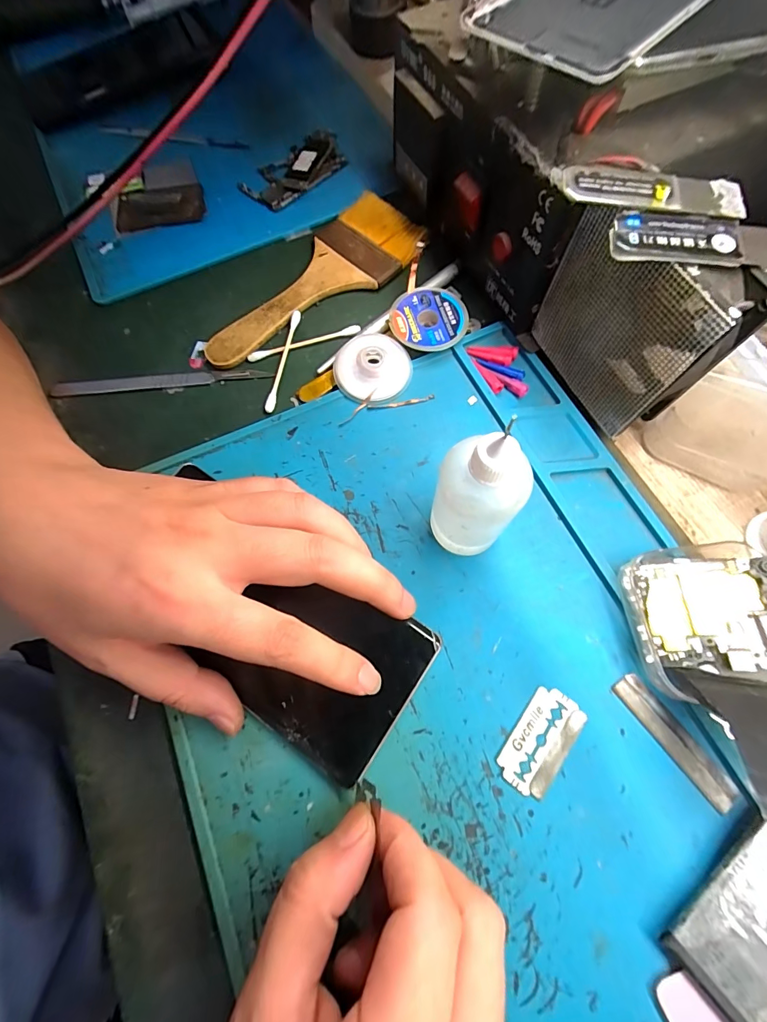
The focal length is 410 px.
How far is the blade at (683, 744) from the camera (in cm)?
17.0
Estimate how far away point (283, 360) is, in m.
0.243
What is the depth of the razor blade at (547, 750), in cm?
17.2
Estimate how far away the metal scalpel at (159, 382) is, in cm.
24.6
